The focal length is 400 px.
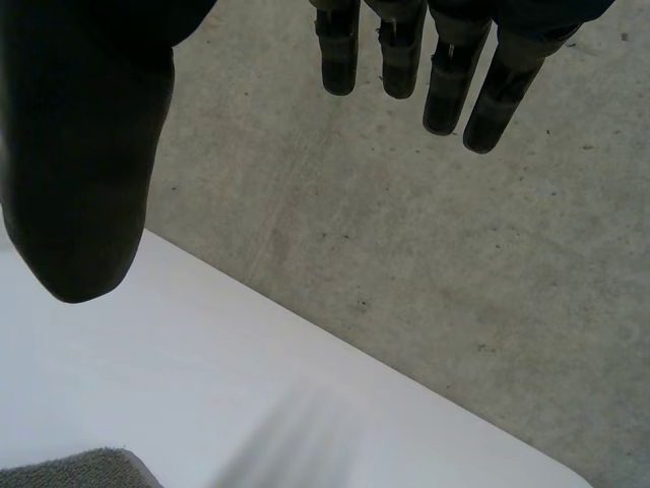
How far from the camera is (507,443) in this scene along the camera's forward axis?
2.000ft

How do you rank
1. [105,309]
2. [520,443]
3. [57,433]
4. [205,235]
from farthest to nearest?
1. [205,235]
2. [520,443]
3. [105,309]
4. [57,433]

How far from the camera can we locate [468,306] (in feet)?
2.112

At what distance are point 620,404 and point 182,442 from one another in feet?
2.047

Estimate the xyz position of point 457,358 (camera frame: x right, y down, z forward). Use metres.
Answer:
(0.224, 0.194, 0.657)

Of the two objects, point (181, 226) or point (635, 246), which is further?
point (181, 226)

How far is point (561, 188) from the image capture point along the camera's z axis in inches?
23.21

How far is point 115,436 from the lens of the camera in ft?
1.113

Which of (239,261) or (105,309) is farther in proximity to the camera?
(239,261)

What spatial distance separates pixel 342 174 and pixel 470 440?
45.2 centimetres

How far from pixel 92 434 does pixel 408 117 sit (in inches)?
22.78

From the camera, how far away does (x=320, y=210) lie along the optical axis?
27.42 inches

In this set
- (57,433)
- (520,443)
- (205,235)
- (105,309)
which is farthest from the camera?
(205,235)

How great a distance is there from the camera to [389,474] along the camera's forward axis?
0.437m

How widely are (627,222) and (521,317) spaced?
0.660 ft

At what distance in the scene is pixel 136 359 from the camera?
0.440 metres

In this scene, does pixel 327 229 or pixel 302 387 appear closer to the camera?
pixel 302 387

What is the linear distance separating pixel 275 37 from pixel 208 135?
0.211m

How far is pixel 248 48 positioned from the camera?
704mm

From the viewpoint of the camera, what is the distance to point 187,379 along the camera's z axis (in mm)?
444

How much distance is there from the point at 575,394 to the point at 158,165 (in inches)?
32.45

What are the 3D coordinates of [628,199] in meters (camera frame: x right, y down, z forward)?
(0.439, -0.059, 0.566)

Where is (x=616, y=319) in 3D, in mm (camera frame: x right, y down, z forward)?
(436, 117, 585)
